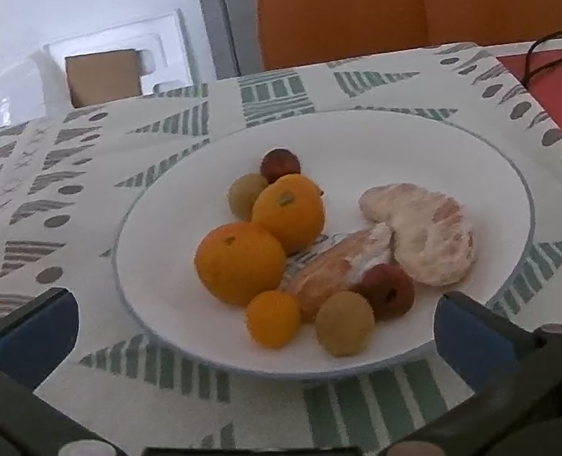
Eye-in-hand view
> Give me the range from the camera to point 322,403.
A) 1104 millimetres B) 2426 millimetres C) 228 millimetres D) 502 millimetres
C
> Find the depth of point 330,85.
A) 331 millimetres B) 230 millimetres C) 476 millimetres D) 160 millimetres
C
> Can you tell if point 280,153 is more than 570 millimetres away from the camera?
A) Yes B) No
B
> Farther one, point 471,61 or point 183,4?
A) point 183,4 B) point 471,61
A
